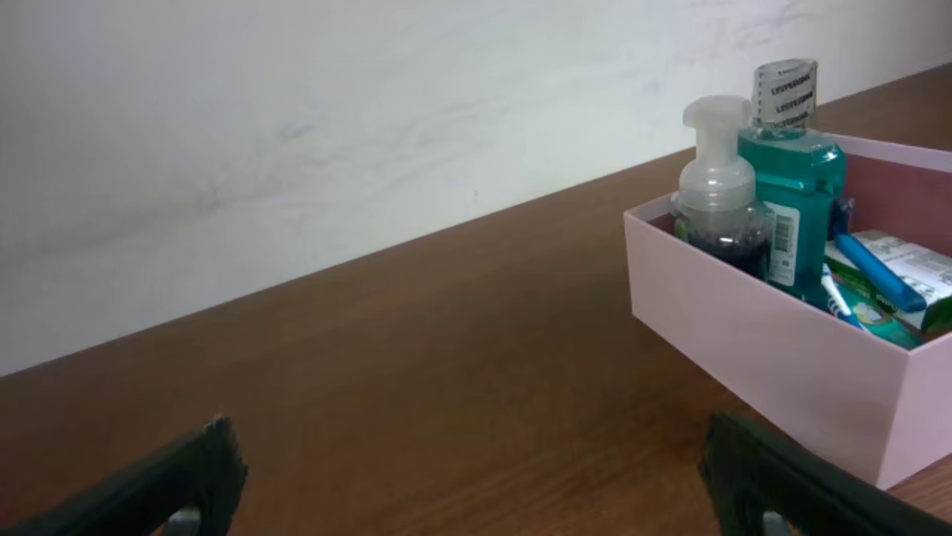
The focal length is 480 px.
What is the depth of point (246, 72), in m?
0.510
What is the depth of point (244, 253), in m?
0.588
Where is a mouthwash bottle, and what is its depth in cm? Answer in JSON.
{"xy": [795, 157], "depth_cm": 27.8}
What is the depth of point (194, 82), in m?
0.503
